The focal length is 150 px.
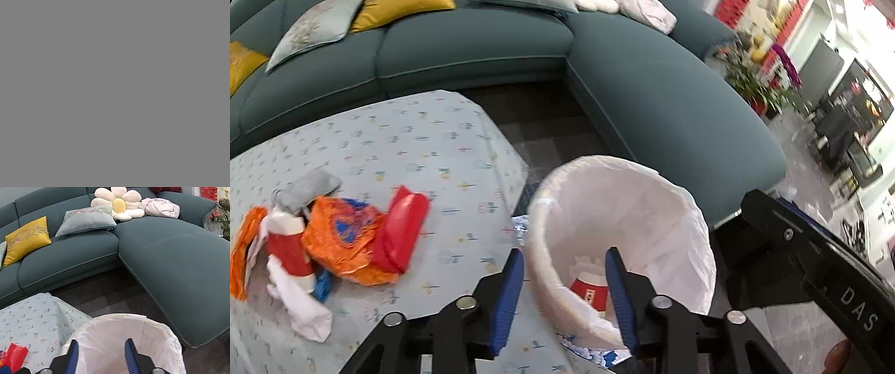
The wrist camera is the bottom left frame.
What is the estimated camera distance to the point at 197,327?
42.1cm

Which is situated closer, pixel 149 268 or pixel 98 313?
pixel 149 268

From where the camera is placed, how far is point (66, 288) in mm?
1228

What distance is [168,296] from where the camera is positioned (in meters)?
0.54

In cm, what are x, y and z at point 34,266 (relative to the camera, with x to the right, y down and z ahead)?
(-50.2, -10.6, 85.4)

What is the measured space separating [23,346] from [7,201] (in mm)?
1546

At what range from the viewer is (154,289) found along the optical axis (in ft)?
2.02

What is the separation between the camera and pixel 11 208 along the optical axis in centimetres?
110.1

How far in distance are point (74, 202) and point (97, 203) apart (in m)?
0.24

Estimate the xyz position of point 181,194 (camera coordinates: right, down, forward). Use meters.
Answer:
(0.693, -0.920, 1.271)

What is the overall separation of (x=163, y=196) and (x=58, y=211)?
3.534 feet

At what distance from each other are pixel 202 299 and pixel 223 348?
0.49 m

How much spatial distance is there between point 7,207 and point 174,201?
63.45 inches

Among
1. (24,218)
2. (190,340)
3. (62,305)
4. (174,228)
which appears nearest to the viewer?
(190,340)

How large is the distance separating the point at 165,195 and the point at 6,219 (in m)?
1.63

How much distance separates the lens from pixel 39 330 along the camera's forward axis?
0.37 metres

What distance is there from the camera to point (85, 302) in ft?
3.52

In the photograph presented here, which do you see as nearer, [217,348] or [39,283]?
[217,348]

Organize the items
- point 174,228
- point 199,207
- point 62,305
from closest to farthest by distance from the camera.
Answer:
point 62,305, point 174,228, point 199,207

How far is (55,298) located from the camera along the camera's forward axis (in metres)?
0.49

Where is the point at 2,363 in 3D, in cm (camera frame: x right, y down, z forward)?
(-27.7, 19.1, 25.1)

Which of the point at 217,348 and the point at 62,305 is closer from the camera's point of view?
the point at 62,305

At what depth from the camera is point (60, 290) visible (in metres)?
1.20
